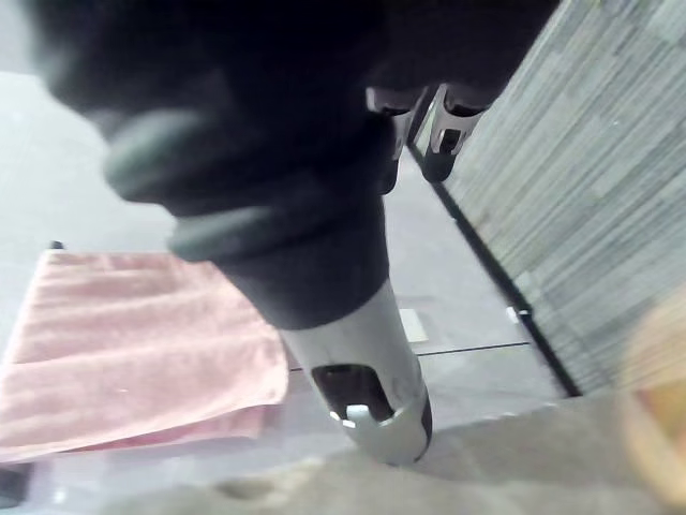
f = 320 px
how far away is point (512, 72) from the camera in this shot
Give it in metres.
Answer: 0.085
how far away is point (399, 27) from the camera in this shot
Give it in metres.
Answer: 0.052
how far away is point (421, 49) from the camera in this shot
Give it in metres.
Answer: 0.060
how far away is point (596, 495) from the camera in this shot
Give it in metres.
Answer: 0.142
